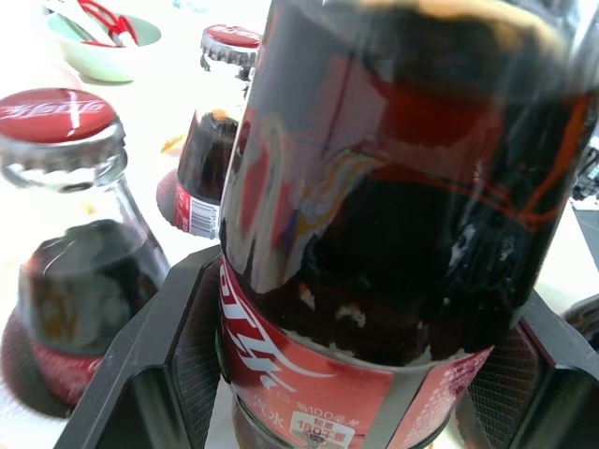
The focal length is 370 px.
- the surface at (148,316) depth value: 6.4 centimeters
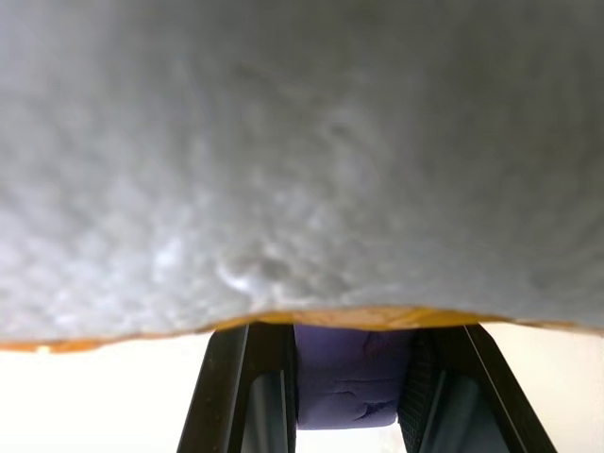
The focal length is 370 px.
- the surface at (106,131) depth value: 3.8 centimeters
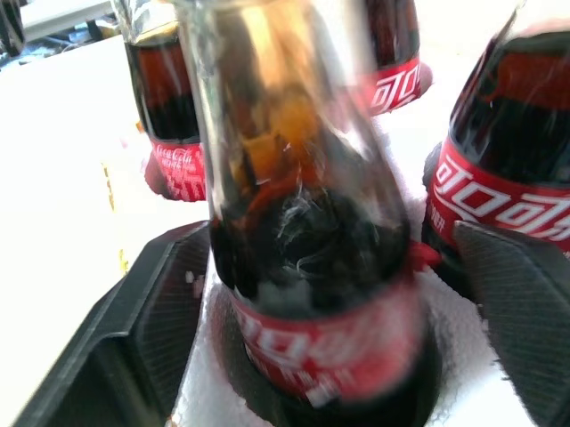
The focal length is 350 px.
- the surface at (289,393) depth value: 7.8 centimeters
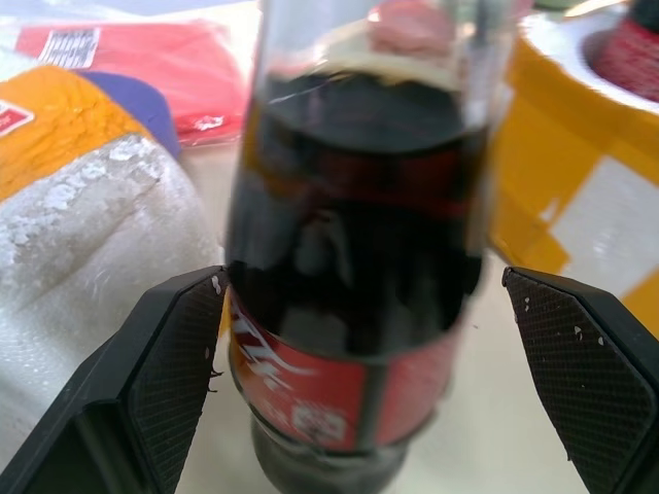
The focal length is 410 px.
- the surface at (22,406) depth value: 8.7 centimeters
